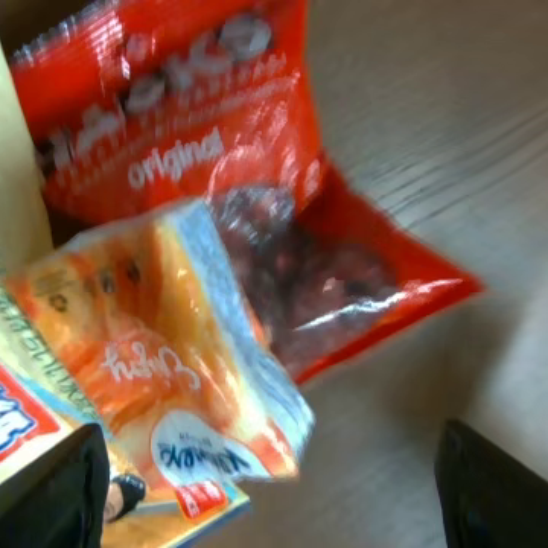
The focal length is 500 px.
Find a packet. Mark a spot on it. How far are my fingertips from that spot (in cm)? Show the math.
Where the fingertips would meet: pixel (271, 450), depth ≈ 9.5 cm
Packet: pixel (130, 299), depth ≈ 11.3 cm
Forward = object depth − fingertip depth = 11.3 − 9.5 = 1.8 cm
Right of the fingertips ≈ -3.2 cm
Down from the fingertips ≈ -2.8 cm
Straight-line distance = √(forward² + right² + down²) = √(1.8² + (-3.2)² + (-2.8)²) = 4.6 cm
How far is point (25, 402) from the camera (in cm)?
15.9
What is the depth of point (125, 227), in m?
0.111
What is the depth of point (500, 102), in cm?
24.4
